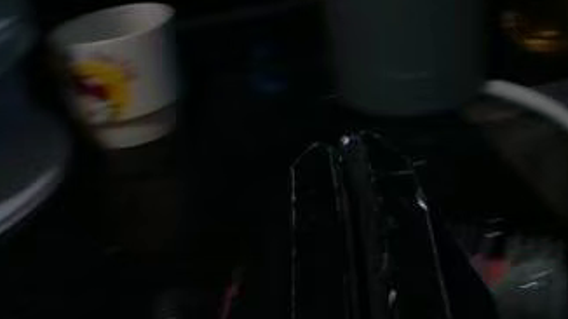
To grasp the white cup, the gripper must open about seven centimetres.
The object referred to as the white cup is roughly ten centimetres long.
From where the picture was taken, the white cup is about forty-six centimetres away.
